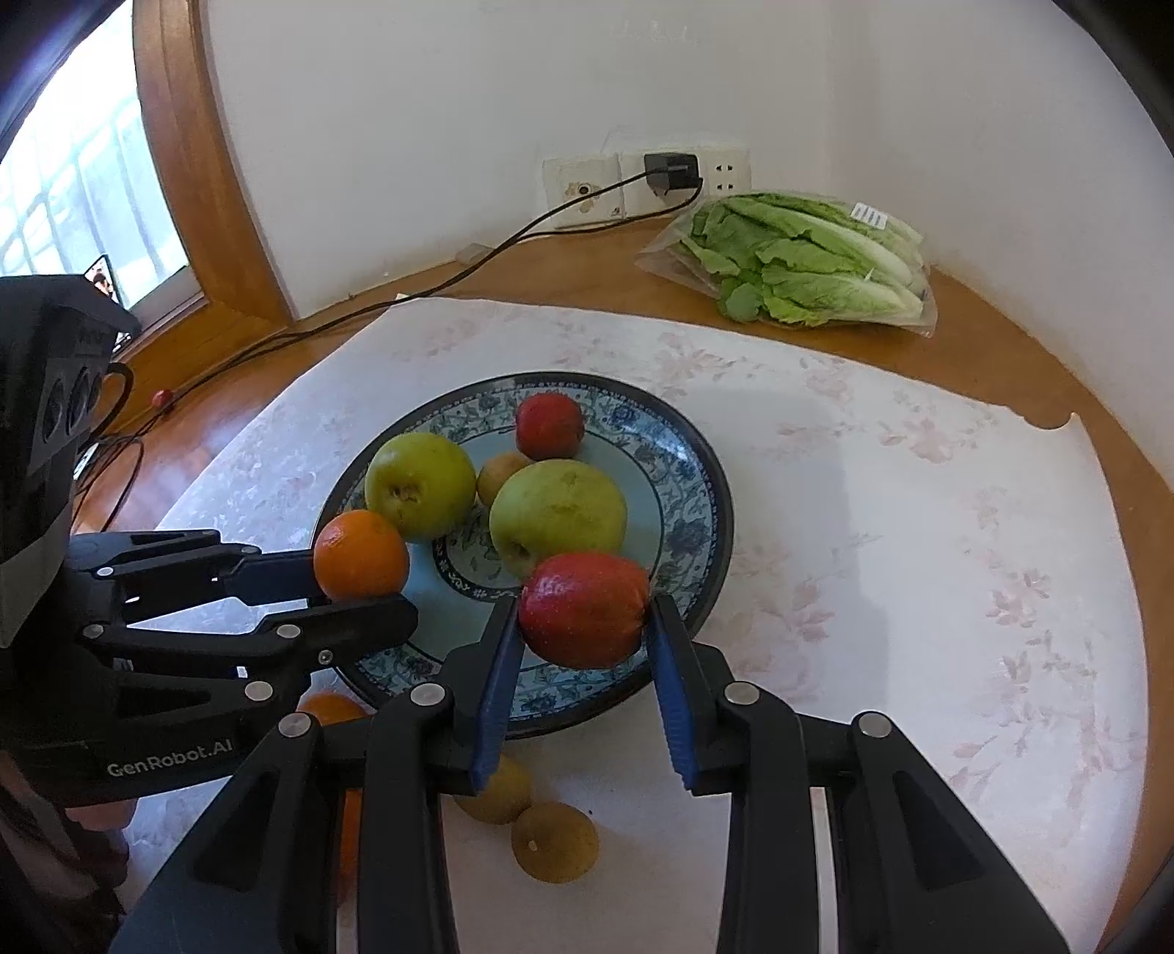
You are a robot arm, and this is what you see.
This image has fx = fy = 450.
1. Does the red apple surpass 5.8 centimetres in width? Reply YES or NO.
NO
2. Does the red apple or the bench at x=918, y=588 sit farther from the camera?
the bench
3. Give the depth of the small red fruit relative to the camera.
18.7 centimetres
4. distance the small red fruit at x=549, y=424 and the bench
16.9 centimetres
